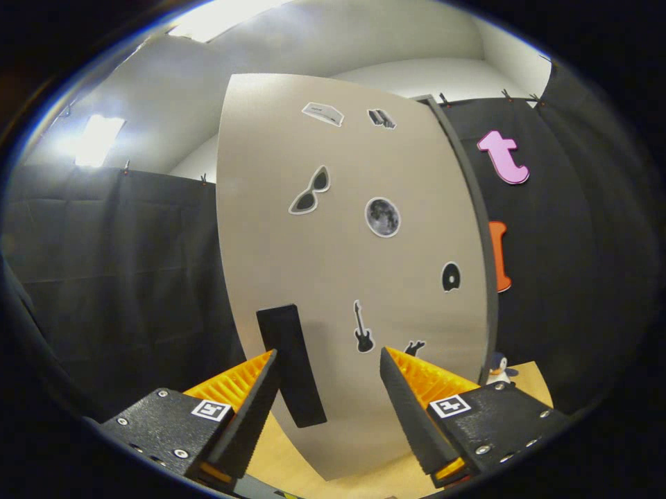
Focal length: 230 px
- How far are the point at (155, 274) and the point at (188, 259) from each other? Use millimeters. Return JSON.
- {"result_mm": 188}
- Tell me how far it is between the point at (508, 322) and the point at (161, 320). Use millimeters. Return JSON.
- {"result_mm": 1258}
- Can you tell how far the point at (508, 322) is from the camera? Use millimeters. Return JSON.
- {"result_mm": 531}
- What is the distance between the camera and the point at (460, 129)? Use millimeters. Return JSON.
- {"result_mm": 616}
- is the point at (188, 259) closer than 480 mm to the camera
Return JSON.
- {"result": false}
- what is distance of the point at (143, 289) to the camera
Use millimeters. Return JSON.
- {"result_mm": 630}
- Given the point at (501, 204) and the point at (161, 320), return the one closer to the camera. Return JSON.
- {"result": "point at (501, 204)"}
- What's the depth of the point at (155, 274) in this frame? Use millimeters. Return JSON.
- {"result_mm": 696}
